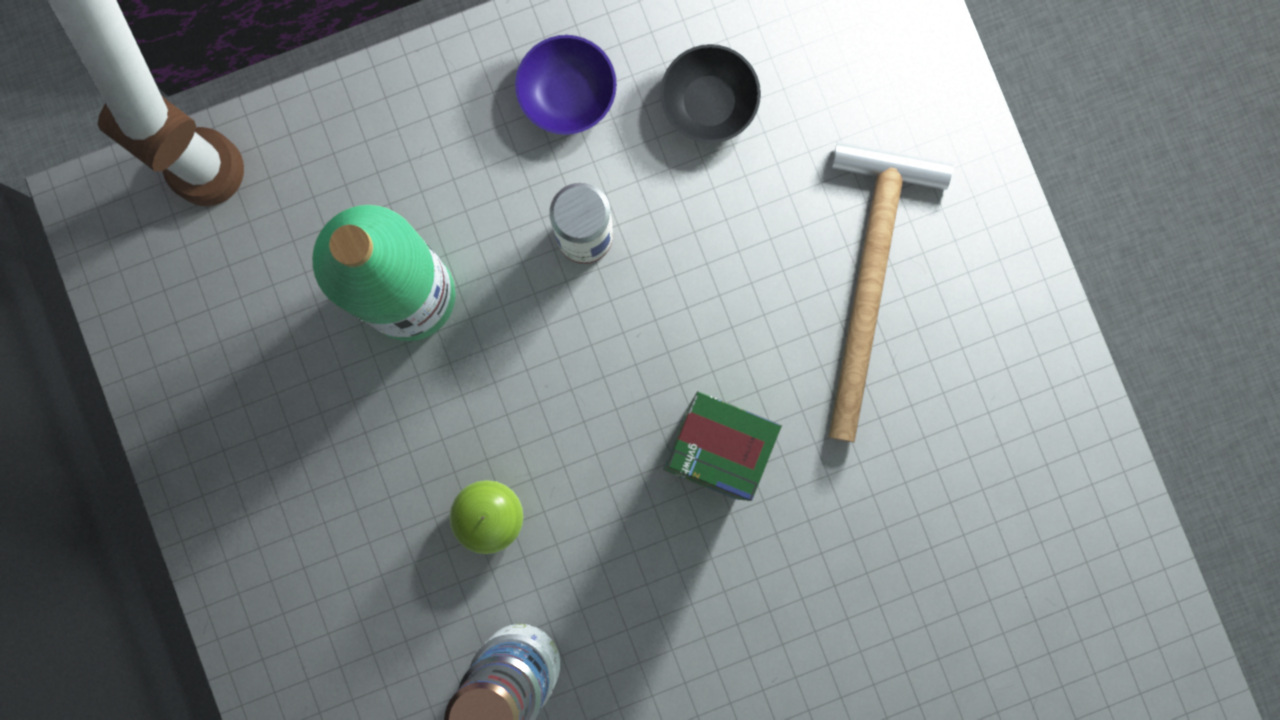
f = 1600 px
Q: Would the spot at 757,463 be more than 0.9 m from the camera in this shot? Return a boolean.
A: true
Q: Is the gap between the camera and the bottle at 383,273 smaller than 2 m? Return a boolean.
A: true
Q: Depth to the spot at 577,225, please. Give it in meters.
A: roughly 1.38 m
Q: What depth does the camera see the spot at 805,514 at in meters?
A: roughly 1.49 m
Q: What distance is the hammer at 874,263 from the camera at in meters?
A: roughly 1.49 m
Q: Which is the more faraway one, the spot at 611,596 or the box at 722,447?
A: the spot at 611,596
